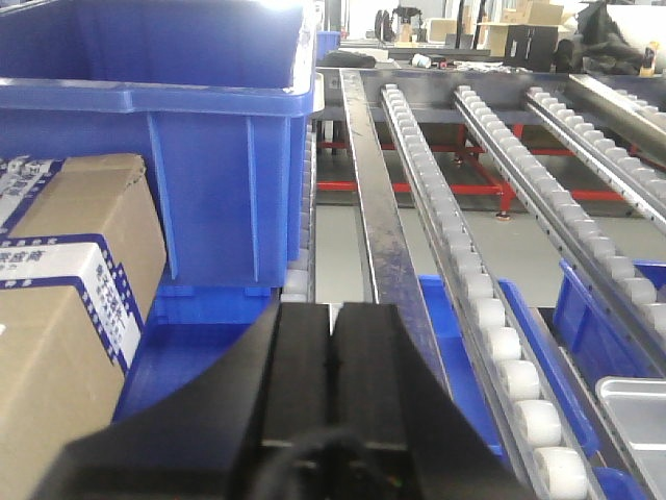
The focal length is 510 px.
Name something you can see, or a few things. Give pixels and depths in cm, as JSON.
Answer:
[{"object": "blue crate", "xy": [156, 125], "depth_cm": 33.9}, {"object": "cardboard box", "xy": [61, 313], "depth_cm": 25.0}]

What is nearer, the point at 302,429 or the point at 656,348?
the point at 302,429

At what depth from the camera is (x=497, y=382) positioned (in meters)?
0.376

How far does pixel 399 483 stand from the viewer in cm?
7.0

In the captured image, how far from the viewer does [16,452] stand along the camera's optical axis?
21.6 cm

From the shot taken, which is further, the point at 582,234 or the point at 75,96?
the point at 582,234

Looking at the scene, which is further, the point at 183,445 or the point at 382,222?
the point at 382,222

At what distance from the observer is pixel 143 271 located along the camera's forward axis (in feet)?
1.162

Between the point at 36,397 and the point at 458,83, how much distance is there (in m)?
0.945

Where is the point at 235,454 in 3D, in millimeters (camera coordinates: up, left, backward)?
(-27, 10, -62)

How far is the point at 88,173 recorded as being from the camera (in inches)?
13.17

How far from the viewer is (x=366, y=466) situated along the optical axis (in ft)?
0.243

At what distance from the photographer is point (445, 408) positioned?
8.3cm

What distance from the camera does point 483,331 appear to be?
40.4 centimetres

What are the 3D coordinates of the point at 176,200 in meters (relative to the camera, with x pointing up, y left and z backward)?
(0.019, 0.106, -0.376)

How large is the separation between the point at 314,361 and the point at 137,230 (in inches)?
10.87

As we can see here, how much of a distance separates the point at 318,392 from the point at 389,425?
0.016m

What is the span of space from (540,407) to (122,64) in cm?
68.9
